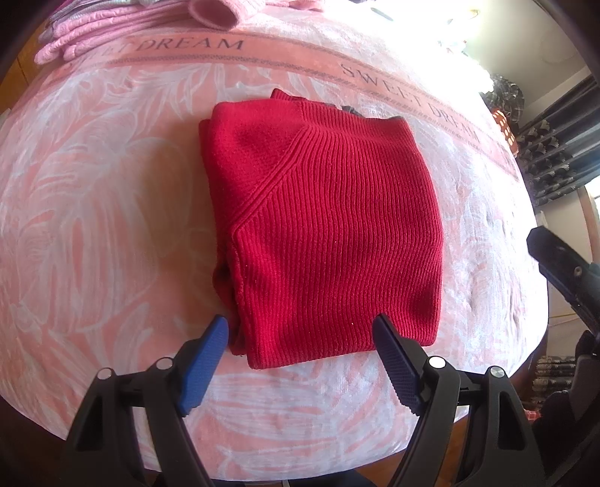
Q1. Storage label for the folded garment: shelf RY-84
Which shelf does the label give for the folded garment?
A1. The label gives shelf RY-84.

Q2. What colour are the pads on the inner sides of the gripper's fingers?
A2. The pads are blue.

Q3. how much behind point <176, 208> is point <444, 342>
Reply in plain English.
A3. Looks like 5.6 cm.

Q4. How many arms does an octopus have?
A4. An octopus has eight arms.

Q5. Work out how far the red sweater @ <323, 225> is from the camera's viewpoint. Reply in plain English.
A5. About 17.2 cm.

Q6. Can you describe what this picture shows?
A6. A folded knitted garment lies on a patterned sheet in front of a two-fingered gripper, with more folded fabric stacked at the top left.

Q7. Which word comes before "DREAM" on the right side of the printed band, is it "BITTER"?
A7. No, it's "SWEET".

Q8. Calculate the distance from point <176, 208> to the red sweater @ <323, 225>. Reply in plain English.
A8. I get 12.8 cm.

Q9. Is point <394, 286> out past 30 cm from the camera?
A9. no

